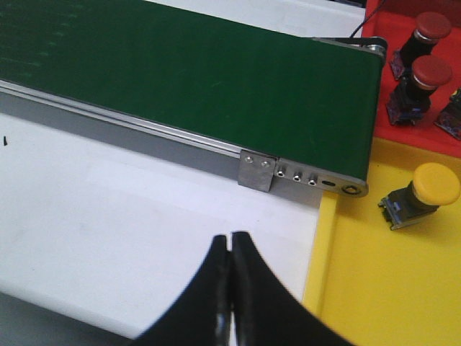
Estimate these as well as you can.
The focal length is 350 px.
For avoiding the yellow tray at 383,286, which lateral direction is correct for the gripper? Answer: Left.
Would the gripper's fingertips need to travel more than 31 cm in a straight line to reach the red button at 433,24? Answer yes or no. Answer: Yes.
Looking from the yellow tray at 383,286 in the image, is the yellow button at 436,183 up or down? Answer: Up.
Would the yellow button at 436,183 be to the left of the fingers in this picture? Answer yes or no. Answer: No.
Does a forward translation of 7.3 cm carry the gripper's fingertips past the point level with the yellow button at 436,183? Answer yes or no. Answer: No.
